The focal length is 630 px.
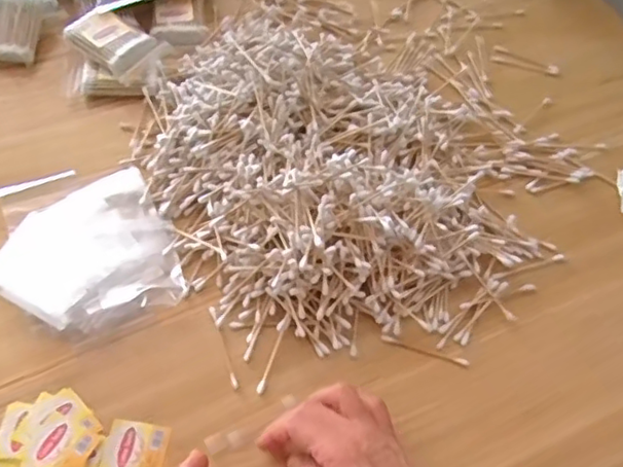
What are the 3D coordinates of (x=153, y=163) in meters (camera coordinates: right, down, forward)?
(-0.140, -0.062, 0.564)

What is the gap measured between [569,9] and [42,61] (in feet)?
1.815

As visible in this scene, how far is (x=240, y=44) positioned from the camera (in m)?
0.597

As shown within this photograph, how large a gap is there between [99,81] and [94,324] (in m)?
0.249

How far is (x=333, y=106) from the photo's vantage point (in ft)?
1.909

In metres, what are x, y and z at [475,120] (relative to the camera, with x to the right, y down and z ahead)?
(0.157, -0.108, 0.606)

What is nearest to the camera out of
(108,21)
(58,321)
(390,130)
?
(58,321)

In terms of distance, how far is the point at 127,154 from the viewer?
58.2 centimetres

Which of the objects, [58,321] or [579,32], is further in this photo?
[579,32]

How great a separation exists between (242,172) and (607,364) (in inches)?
13.19

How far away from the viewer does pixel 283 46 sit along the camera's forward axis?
598 millimetres

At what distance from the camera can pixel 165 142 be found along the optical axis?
1.848ft

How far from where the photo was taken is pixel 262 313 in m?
0.497

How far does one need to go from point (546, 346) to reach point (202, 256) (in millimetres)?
290

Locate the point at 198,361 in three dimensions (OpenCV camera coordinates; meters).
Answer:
(-0.086, 0.098, 0.481)

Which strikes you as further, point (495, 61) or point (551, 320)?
point (495, 61)

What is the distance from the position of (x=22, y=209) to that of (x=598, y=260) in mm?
495

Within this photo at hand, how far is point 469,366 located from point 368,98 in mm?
266

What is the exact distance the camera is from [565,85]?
63.9 centimetres

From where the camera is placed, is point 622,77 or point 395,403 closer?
point 395,403

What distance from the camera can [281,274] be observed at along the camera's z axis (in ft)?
1.585

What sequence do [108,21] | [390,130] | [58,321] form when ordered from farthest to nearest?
[108,21] → [390,130] → [58,321]

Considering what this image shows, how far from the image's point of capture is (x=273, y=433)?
16.18 inches
